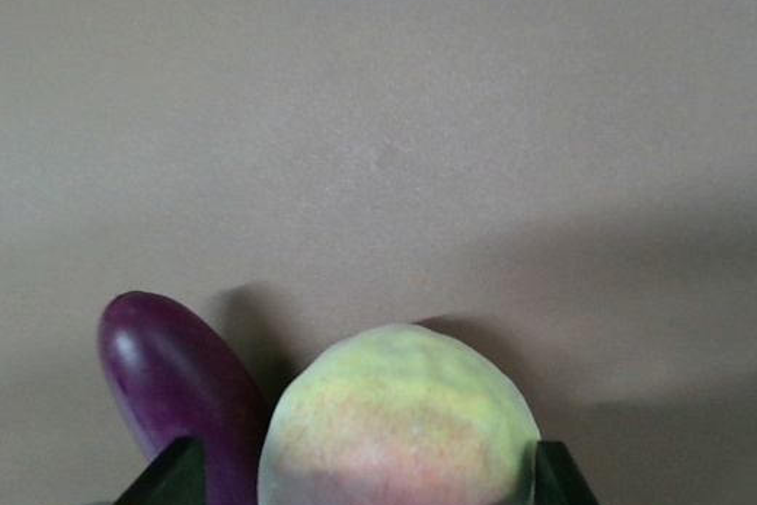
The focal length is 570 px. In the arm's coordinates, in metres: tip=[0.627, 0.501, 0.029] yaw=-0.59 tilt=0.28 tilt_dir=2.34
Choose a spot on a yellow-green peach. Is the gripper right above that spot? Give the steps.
Yellow-green peach: pixel (401, 456)
Spot straight below the gripper: (374, 453)
Offset right in the image ≈ 0.017 m
Offset up in the image ≈ 0.014 m
Image right, in the arm's axes = (cos(yaw), sin(yaw)) = (cos(-0.59), sin(-0.59)) = (0.831, -0.556)
Image up, in the arm's axes = (-sin(yaw), cos(yaw)) = (0.556, 0.831)
Move = offset right · image right + offset up · image up = 0.017 · (0.831, -0.556) + 0.014 · (0.556, 0.831) = (0.022, 0.002) m
New position = tip + move = (0.627, 0.501) + (0.022, 0.002) = (0.649, 0.503) m
Distance to move = √(0.022² + 0.002²) = 0.022 m
Lined up (within 0.02 m)? 0.022 ≥ 0.02, so no
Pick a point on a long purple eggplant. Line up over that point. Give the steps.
Long purple eggplant: pixel (173, 377)
Spot straight below the gripper: (374, 453)
Offset right in the image ≈ -0.055 m
Offset up in the image ≈ 0.023 m
Image right, in the arm's axes = (cos(yaw), sin(yaw)) = (cos(-0.59), sin(-0.59)) = (0.831, -0.556)
Image up, in the arm's axes = (-sin(yaw), cos(yaw)) = (0.556, 0.831)
Move = offset right · image right + offset up · image up = -0.055 · (0.831, -0.556) + 0.023 · (0.556, 0.831) = (-0.033, 0.050) m
New position = tip + move = (0.627, 0.501) + (-0.033, 0.050) = (0.594, 0.551) m
Distance to move = √((-0.033)² + 0.050²) = 0.060 m
Already lined up (within 0.02 m)? 0.060 ≥ 0.02, so no
